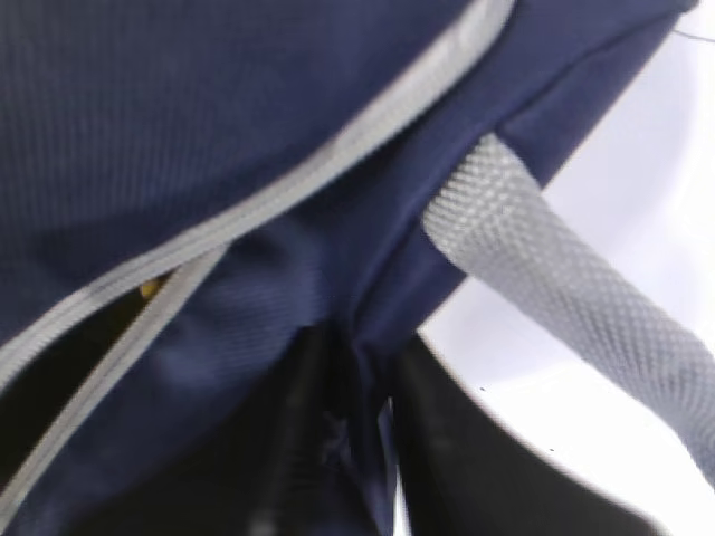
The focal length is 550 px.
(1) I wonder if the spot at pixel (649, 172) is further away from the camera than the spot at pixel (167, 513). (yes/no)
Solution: yes
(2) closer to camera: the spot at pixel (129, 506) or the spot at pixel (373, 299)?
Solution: the spot at pixel (129, 506)
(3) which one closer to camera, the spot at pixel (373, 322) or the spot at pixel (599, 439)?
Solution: the spot at pixel (373, 322)
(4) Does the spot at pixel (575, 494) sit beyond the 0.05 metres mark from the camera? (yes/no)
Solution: yes
